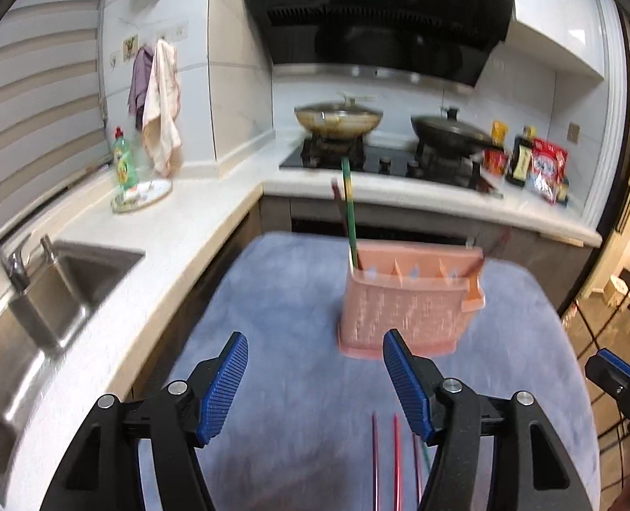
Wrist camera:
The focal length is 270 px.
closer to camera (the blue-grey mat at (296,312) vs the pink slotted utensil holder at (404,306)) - The pink slotted utensil holder.
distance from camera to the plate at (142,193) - 65 cm.
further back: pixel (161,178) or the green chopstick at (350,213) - Pixel (161,178).
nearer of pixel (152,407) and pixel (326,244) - Pixel (152,407).
